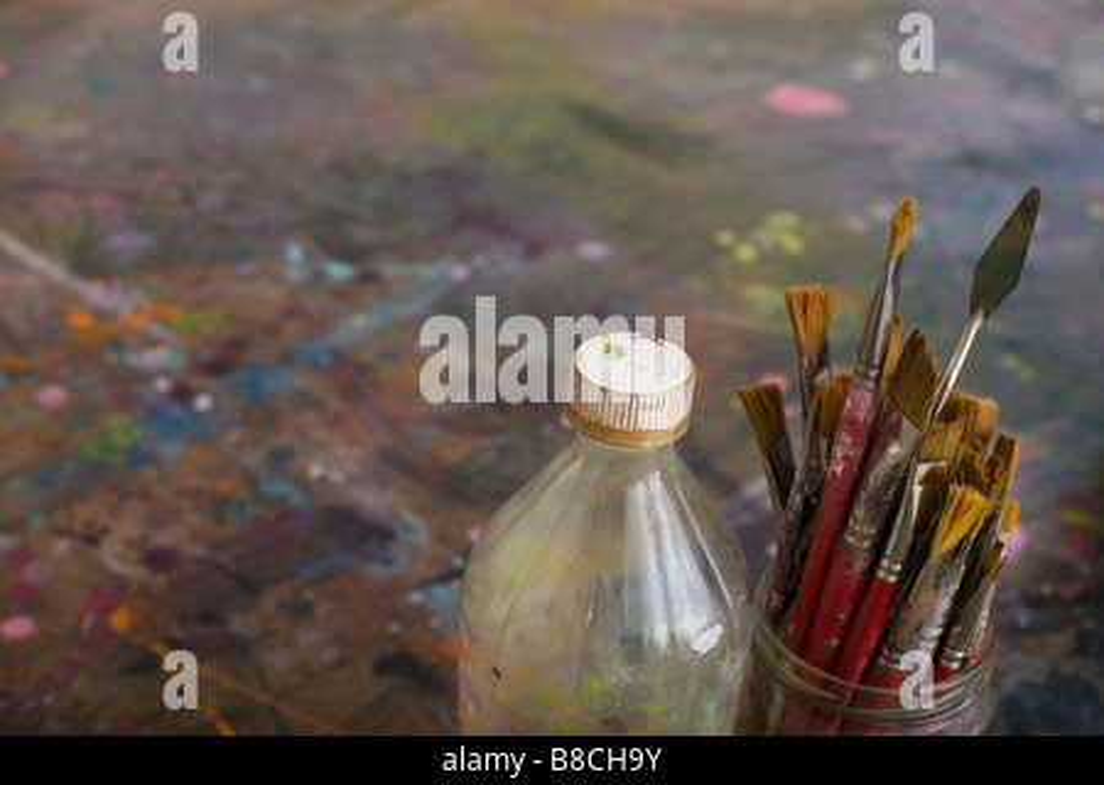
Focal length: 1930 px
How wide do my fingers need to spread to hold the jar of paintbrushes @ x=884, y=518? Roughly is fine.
7cm

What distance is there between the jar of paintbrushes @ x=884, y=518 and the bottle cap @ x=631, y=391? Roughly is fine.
8cm

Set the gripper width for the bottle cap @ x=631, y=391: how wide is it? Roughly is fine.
3cm

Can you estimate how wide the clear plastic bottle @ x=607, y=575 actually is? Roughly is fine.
9cm

